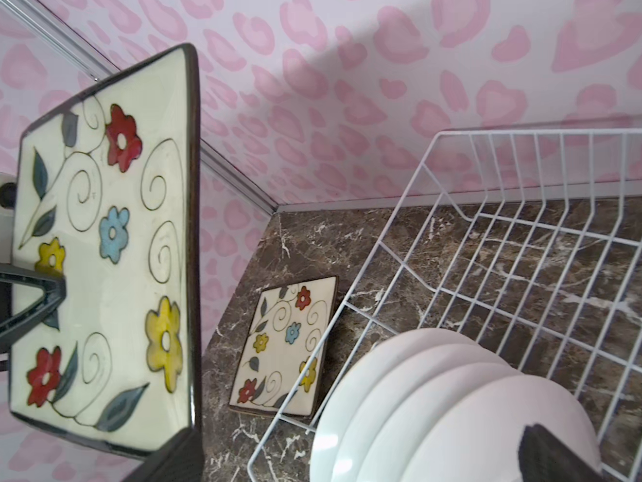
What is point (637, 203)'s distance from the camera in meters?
0.327

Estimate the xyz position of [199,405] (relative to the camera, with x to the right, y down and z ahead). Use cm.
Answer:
(-6.6, 8.5, 18.5)

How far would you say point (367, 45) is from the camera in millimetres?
393

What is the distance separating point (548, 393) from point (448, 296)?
0.229 meters

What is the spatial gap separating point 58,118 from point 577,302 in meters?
0.493

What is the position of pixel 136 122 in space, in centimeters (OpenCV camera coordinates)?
(-11.4, -6.9, 22.4)

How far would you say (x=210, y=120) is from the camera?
701mm

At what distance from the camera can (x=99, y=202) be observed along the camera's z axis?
0.246 m

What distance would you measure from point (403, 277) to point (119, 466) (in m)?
0.726

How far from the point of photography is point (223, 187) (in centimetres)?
85.7

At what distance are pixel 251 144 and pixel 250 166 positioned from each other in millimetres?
90

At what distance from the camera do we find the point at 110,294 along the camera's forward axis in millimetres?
233

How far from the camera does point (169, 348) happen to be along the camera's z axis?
0.641 ft

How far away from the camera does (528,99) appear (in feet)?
1.133

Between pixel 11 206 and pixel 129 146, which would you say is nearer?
pixel 129 146

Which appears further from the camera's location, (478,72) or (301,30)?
(301,30)

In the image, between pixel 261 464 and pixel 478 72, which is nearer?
pixel 478 72
